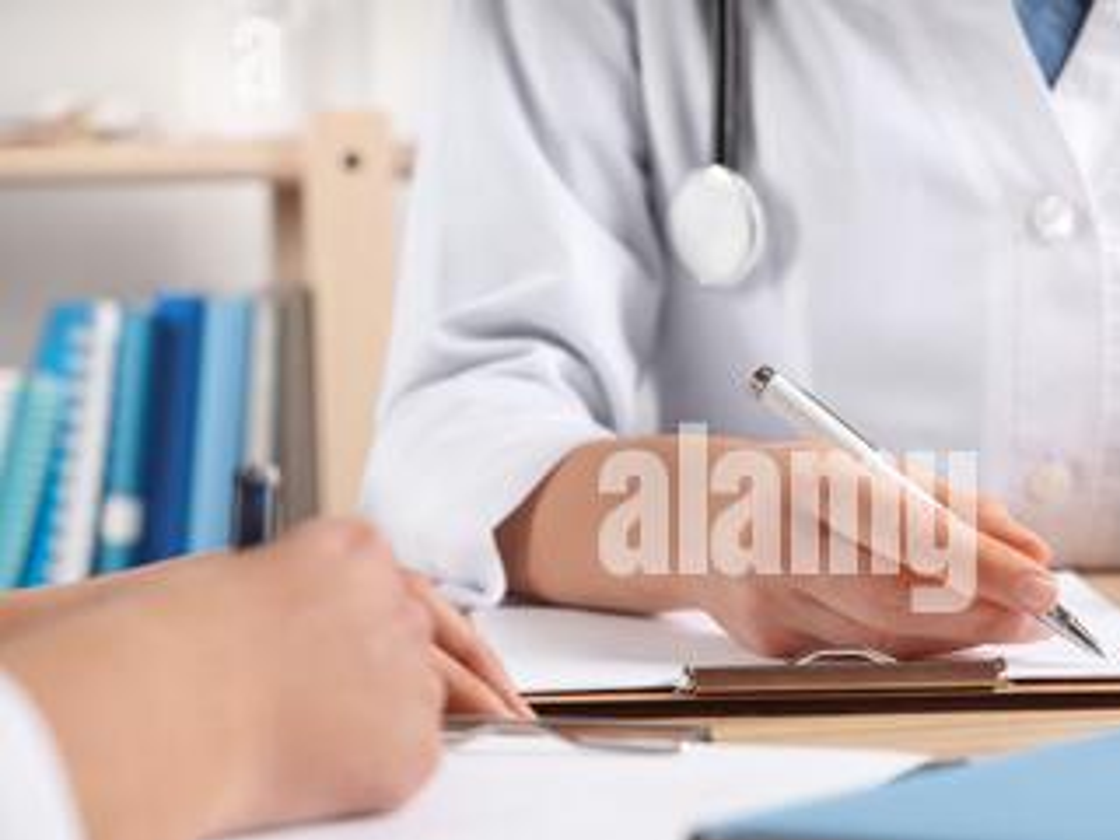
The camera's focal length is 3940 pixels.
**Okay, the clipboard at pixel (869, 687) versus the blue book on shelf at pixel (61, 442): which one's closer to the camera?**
the clipboard

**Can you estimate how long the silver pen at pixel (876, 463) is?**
16 cm

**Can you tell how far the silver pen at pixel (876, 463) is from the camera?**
136 cm

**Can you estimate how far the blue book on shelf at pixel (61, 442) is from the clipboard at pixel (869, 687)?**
138 cm

